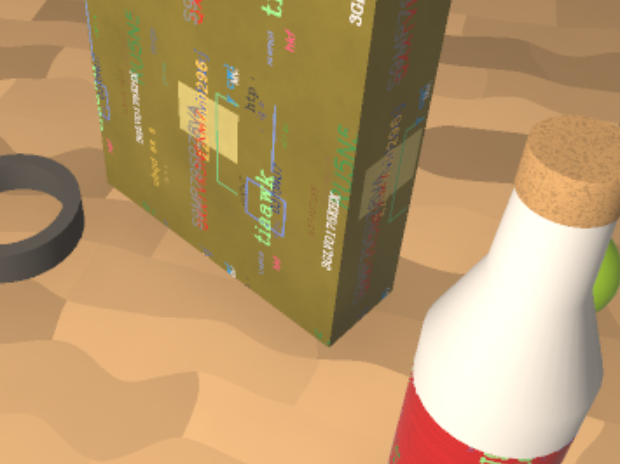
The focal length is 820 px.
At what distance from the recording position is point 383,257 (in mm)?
469

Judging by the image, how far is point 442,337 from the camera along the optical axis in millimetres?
302

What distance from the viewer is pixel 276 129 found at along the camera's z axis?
1.314 feet

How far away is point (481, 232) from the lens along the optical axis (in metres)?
0.55

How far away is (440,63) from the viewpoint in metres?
0.68

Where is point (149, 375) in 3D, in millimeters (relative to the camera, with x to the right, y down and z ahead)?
(-89, 80, 453)

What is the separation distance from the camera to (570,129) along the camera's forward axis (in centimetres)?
25.3

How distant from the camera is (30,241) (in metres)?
0.48

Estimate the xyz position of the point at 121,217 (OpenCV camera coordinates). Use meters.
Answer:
(-0.125, -0.009, 0.535)

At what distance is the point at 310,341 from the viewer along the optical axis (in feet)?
1.57

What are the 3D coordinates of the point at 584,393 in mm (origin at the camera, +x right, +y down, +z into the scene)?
(87, 52, 296)

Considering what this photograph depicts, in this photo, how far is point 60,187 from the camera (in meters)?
0.53
